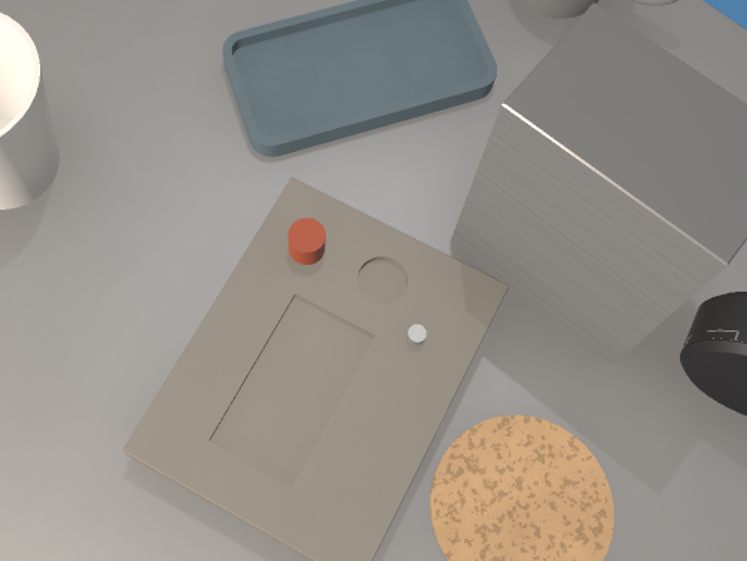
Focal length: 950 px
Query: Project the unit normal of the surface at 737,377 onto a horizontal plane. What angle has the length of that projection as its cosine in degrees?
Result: 0
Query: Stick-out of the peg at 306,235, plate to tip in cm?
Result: 1.8
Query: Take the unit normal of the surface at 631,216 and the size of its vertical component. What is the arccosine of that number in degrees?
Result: 90
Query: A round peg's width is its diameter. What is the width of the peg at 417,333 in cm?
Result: 1.0
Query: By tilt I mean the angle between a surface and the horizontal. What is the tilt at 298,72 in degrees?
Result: 0
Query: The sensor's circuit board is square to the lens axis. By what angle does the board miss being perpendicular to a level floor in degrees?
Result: 70
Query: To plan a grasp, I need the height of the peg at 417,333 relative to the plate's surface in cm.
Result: 0.8
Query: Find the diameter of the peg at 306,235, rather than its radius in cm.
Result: 2.0
